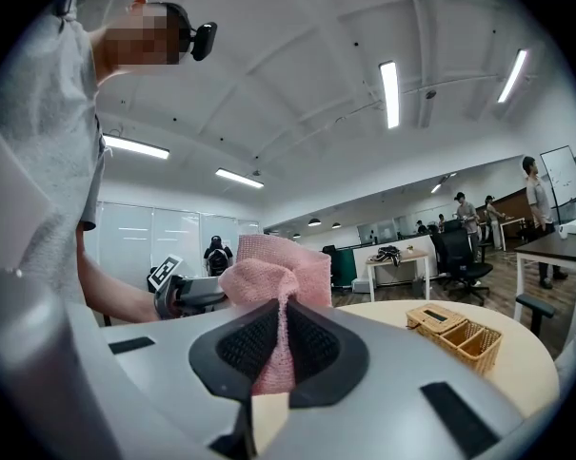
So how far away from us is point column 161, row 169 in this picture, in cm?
Approximately 262.8 cm
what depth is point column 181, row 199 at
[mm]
Approximately 2974 mm
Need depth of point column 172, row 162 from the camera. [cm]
Approximately 275.7 cm
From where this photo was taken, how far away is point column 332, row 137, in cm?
Approximately 312.2 cm
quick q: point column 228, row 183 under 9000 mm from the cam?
Yep
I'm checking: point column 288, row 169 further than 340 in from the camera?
Nope
